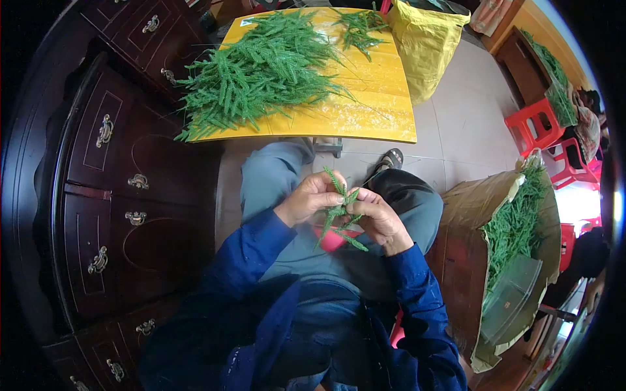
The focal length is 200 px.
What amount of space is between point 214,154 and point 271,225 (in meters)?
0.790

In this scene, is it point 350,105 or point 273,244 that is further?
point 350,105

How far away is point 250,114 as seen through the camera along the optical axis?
41.9 centimetres

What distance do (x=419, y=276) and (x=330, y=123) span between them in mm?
379

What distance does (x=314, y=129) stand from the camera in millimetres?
441

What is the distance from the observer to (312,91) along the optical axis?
1.233 ft

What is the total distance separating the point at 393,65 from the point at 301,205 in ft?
1.577

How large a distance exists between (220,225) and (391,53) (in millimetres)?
1078

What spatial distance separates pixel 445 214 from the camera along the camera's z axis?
1.997 ft

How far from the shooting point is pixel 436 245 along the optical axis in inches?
24.51

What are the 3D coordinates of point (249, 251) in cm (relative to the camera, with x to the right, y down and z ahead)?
(-10.9, 10.0, 35.1)

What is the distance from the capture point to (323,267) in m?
0.500

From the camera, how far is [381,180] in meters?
0.729

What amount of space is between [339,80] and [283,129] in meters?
0.199

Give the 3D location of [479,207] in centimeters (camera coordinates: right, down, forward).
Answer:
(52.6, 3.2, 45.6)

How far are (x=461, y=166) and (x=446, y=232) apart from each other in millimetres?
655

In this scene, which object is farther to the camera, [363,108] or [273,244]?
[363,108]

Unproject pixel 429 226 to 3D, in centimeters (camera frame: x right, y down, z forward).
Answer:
(29.0, 7.2, 41.7)

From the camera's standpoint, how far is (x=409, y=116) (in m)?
0.426

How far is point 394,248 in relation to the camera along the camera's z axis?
0.336 metres
